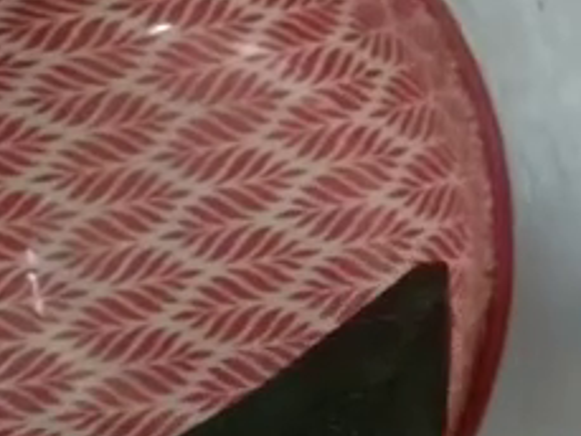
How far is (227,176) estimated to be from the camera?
159 millimetres

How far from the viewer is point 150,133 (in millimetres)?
163

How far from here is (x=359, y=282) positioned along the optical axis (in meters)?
0.151

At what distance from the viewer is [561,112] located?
0.483 feet

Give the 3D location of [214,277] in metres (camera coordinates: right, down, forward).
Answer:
(-0.013, 0.011, 0.159)

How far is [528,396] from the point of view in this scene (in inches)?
5.86

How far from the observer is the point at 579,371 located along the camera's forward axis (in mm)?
146

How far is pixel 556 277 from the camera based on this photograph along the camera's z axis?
0.147 metres

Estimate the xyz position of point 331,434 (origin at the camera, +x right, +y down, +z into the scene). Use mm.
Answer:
(3, 17, 65)

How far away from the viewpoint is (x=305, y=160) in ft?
0.508

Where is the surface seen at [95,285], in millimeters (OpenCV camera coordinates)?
(-34, 12, 165)

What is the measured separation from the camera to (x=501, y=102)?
0.151m
